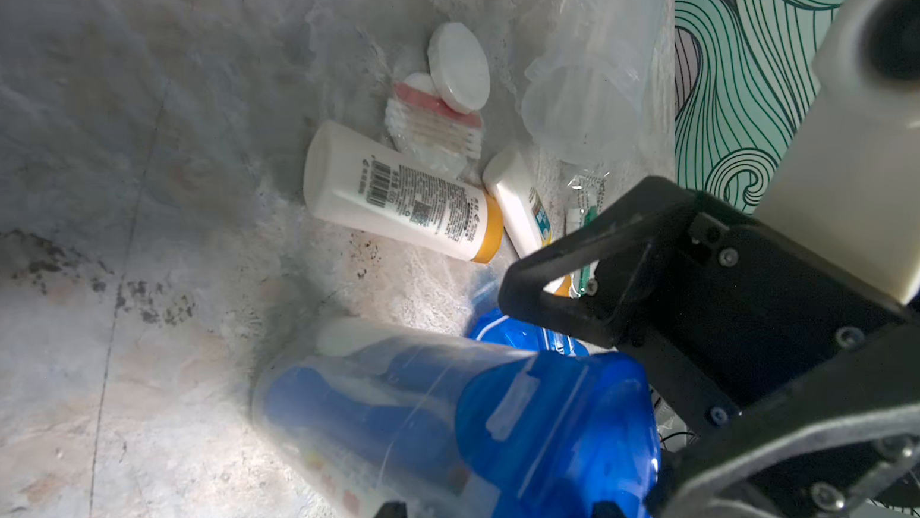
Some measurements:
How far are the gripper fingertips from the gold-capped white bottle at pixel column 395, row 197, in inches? Roughly 5 in
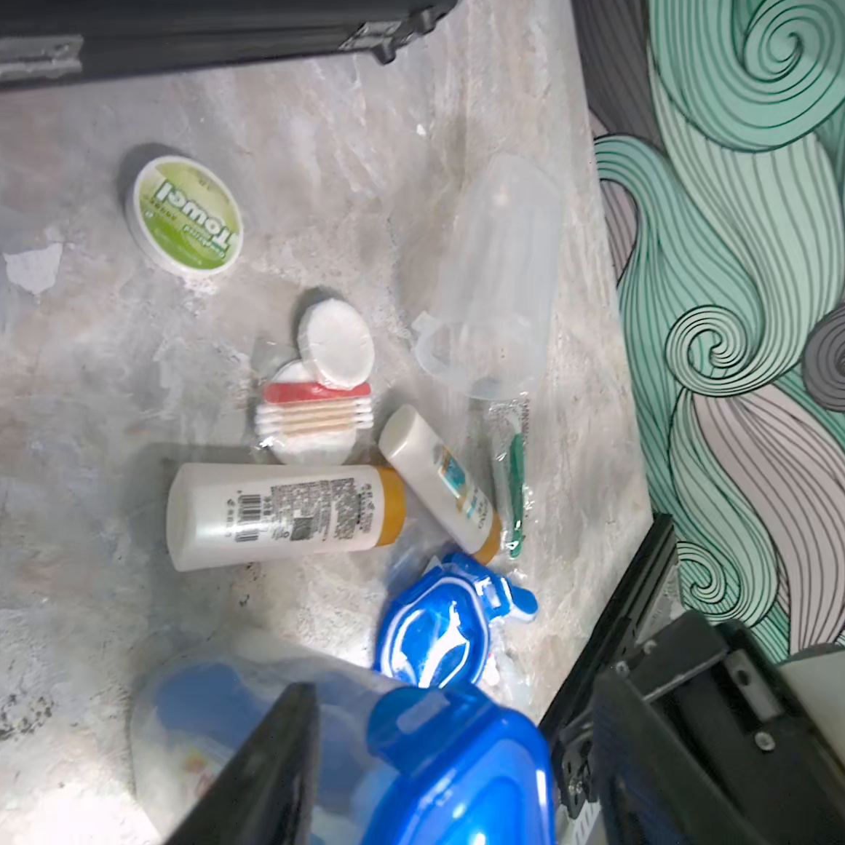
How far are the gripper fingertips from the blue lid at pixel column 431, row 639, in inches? Roughly 9 in
